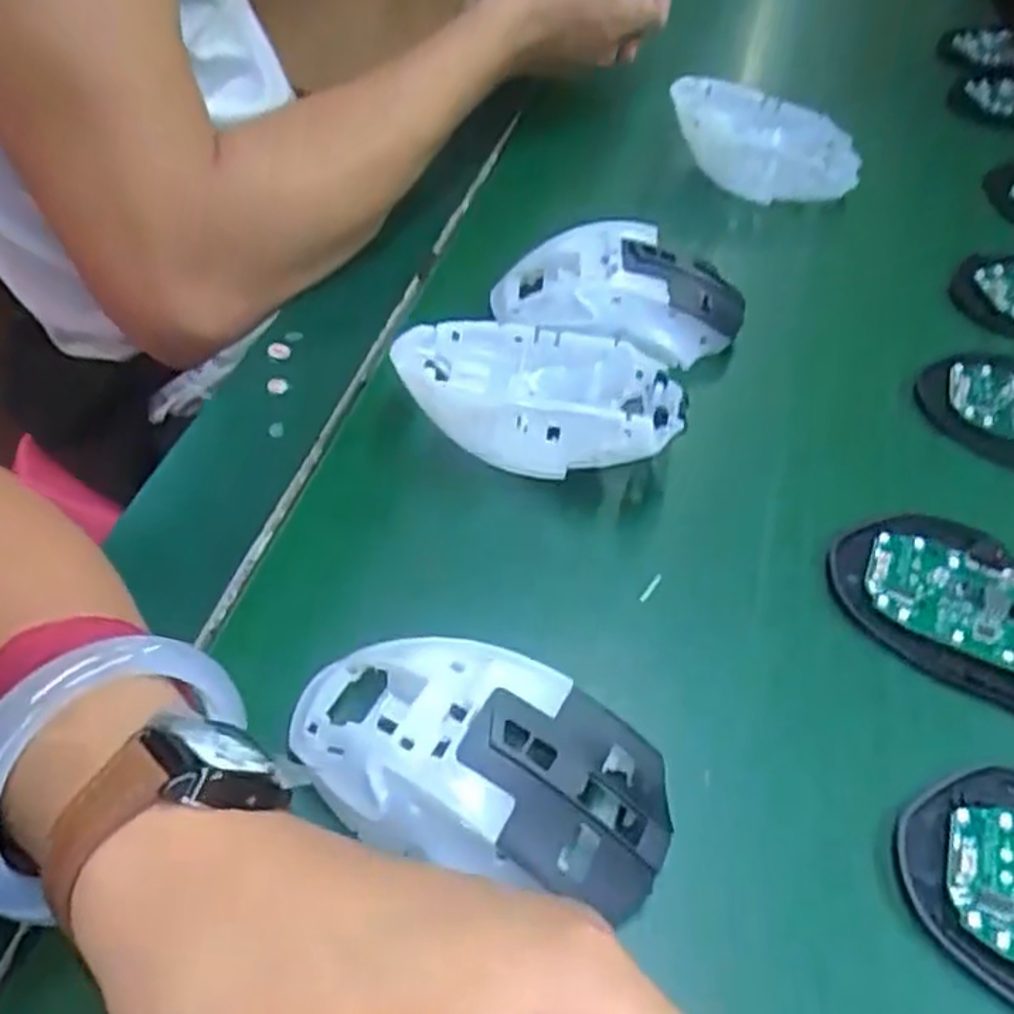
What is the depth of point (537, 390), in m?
0.342
